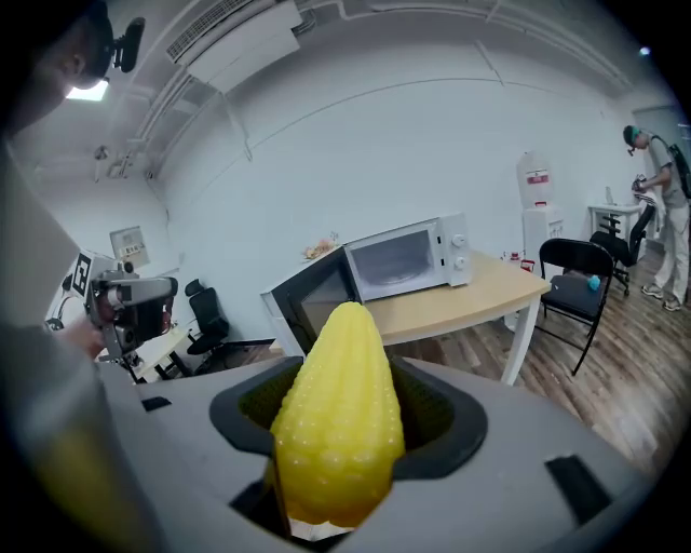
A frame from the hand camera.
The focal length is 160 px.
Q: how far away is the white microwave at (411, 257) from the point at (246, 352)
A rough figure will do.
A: 2.31m.
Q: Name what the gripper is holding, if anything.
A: A yellow corn cob
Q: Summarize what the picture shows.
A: A fisheye view of a white-walled room shows a yellow toy-like corn cob up close, an open microwave on a table behind it, and people to either side.
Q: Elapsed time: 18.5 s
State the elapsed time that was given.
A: The elapsed time is 18.5 seconds.
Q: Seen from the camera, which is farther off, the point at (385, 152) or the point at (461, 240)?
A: The point at (385, 152).
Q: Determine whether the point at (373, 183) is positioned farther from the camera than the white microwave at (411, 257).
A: Yep.
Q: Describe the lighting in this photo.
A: Bright, even indoor lighting
